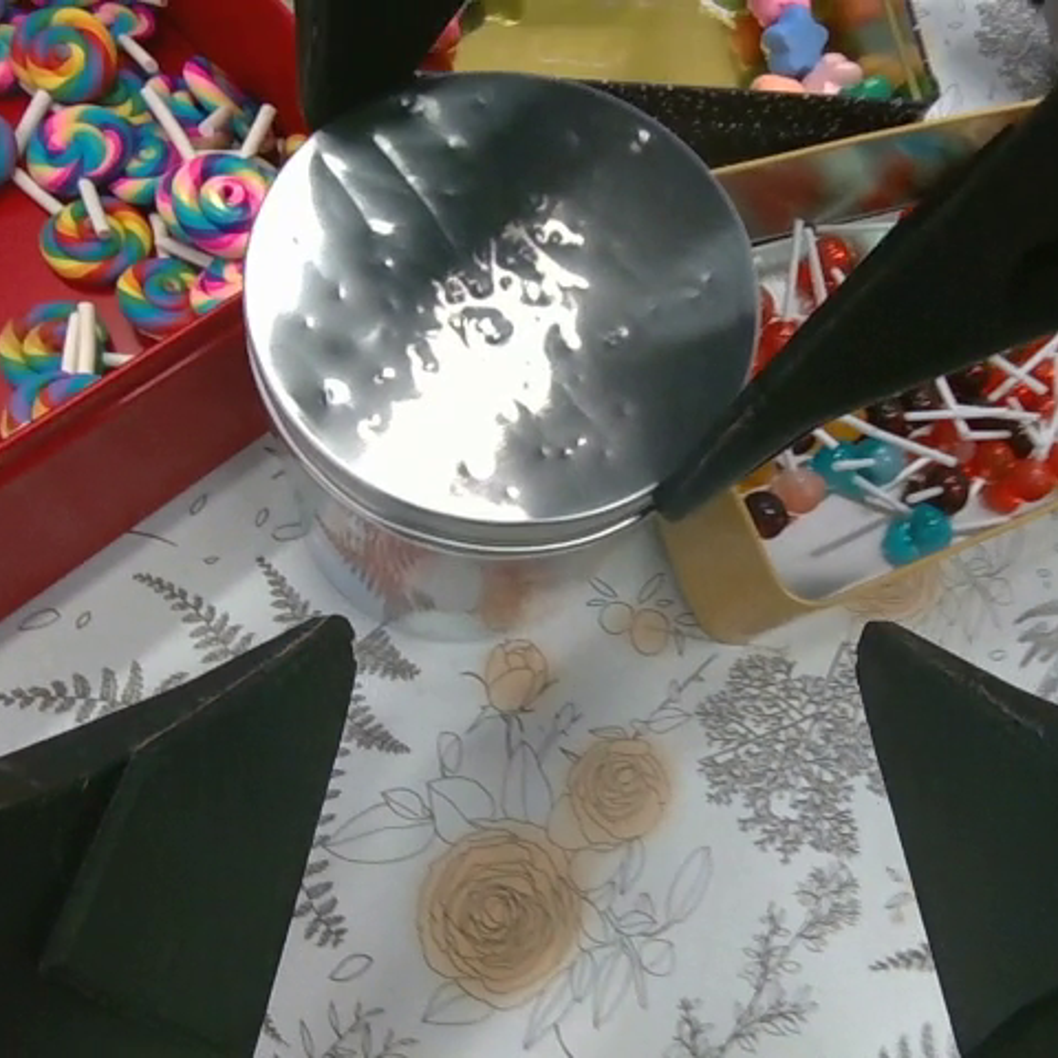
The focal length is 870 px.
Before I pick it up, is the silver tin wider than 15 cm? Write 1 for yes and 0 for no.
0
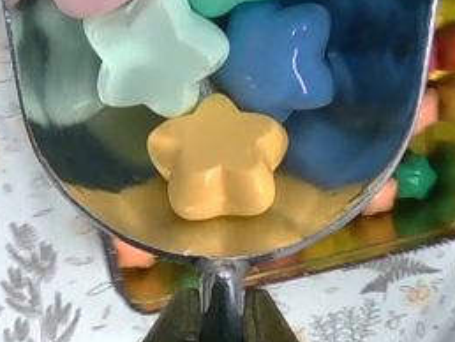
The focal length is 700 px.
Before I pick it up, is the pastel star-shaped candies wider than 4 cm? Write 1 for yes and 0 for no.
0
